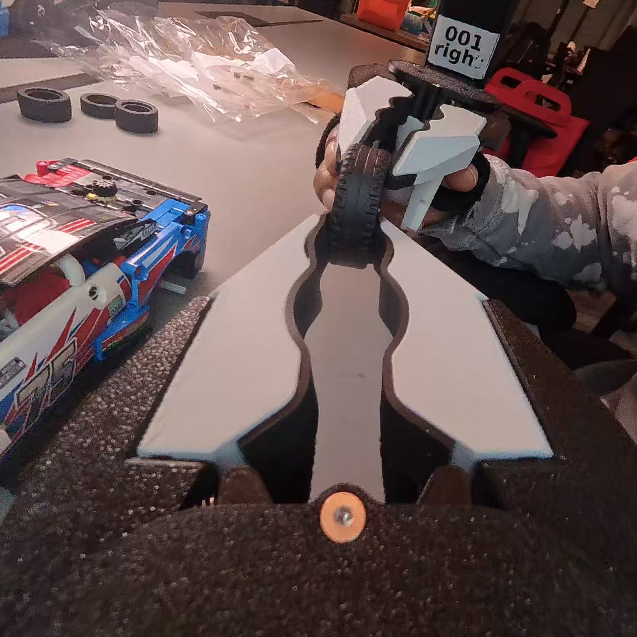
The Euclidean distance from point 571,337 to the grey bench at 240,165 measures 16 in.
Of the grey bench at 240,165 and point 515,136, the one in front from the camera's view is the grey bench at 240,165.
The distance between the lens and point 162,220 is 10 in.
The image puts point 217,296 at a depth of 4 in.
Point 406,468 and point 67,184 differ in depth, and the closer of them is point 406,468.
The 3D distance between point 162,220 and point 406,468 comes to 9 in.
